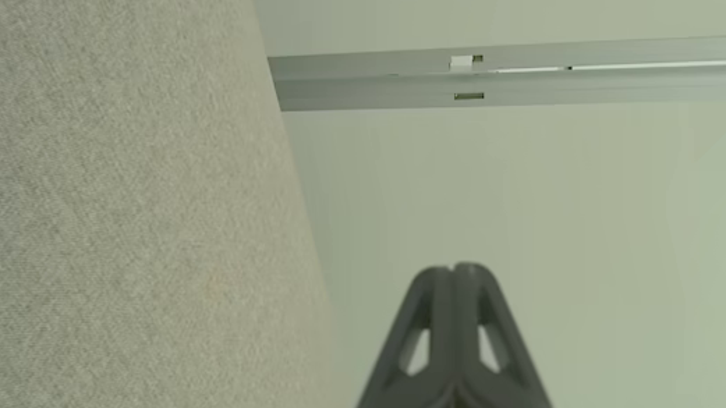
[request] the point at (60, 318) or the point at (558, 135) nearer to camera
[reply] point at (60, 318)
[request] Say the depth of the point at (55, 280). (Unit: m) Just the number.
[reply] 0.226
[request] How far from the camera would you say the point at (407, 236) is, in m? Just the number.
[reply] 0.906
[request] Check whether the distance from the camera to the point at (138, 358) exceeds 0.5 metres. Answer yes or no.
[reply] no
